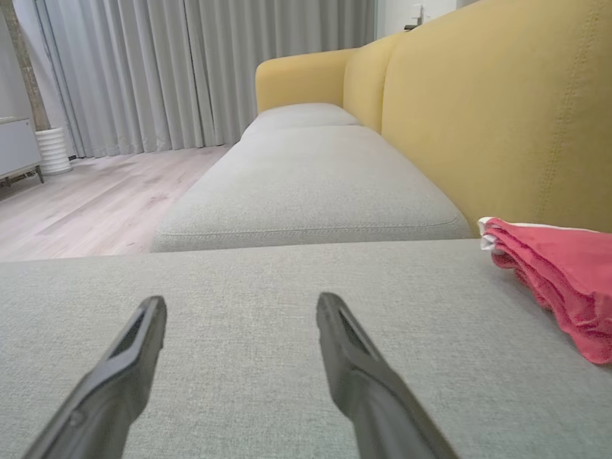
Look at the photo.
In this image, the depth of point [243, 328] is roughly 28.3 cm.
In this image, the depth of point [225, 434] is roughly 19.5 cm.
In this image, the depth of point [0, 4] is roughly 257.9 cm.
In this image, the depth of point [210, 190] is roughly 78.2 cm.
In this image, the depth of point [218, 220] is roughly 65.2 cm.
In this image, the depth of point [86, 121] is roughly 353.1 cm.
